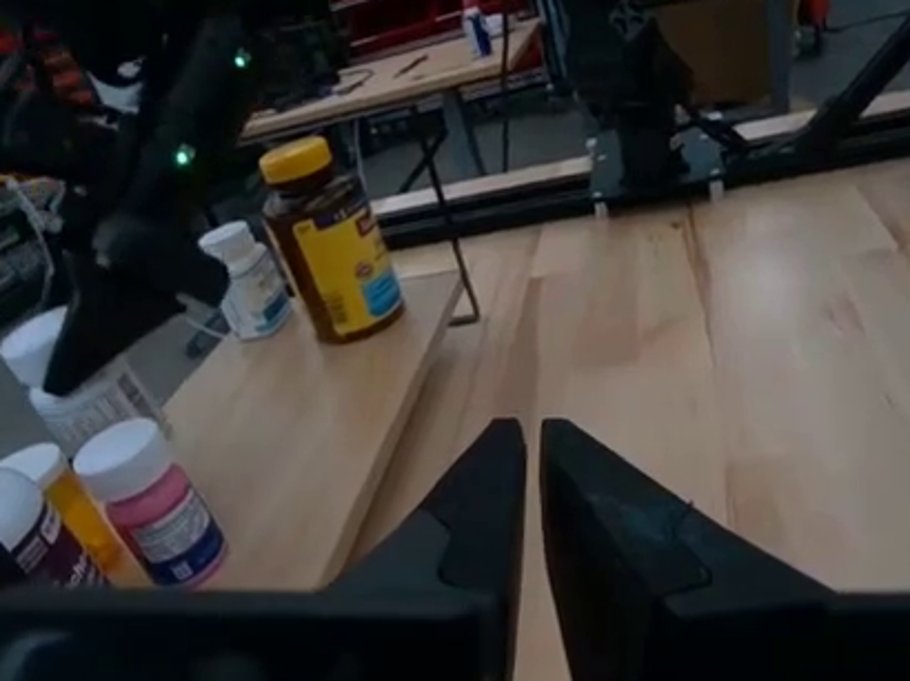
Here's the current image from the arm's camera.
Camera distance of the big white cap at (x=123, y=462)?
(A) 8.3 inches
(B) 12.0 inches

B

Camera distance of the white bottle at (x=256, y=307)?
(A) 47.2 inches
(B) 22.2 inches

B

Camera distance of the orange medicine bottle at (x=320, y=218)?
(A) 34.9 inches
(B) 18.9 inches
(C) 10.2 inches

B

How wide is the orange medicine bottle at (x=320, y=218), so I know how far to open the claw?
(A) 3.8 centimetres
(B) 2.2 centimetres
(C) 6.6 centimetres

C

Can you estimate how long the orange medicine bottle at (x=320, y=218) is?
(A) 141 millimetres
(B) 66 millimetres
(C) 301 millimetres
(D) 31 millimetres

A

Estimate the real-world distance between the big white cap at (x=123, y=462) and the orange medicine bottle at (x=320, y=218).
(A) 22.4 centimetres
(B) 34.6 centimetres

A

